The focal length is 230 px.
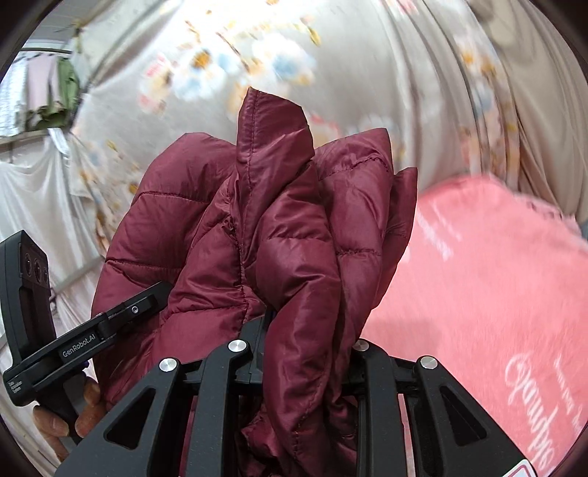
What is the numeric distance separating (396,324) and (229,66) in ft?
2.467

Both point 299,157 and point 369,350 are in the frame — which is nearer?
point 369,350

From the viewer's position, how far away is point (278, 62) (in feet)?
1.541

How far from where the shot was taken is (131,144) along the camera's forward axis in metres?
0.582

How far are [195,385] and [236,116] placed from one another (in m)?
0.648

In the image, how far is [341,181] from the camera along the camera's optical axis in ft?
0.339

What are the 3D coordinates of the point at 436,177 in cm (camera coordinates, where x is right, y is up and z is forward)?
(43.2, 21.1, 58.0)

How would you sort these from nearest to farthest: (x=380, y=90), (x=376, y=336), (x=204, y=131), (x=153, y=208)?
(x=153, y=208)
(x=376, y=336)
(x=380, y=90)
(x=204, y=131)

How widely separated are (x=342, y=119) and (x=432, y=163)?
299 millimetres

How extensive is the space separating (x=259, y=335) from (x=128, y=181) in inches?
34.52

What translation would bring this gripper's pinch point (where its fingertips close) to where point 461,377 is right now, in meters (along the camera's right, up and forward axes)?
(0.236, -0.151, 0.089)

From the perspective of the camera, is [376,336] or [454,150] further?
[454,150]

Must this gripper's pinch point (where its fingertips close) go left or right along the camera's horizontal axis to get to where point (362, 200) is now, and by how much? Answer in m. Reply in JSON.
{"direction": "right", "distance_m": 0.027}

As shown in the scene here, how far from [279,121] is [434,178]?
2.189 feet

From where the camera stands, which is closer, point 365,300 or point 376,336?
point 365,300

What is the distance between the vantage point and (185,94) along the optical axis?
1.653 ft

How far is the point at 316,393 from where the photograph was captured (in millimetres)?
61

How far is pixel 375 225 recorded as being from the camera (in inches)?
3.41

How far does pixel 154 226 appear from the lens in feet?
0.552

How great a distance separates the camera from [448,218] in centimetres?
54.6

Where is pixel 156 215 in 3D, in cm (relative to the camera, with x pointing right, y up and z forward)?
(-12.0, 2.6, 17.0)

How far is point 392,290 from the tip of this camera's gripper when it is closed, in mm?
400

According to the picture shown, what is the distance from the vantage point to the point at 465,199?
526 mm

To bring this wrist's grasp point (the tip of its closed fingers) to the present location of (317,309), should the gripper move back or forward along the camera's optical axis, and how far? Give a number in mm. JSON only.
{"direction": "back", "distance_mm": 60}

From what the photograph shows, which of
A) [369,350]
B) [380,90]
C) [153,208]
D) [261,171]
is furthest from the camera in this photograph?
[380,90]

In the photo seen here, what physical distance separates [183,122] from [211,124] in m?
0.094

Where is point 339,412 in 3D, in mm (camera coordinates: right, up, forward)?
(16, -59, 64)
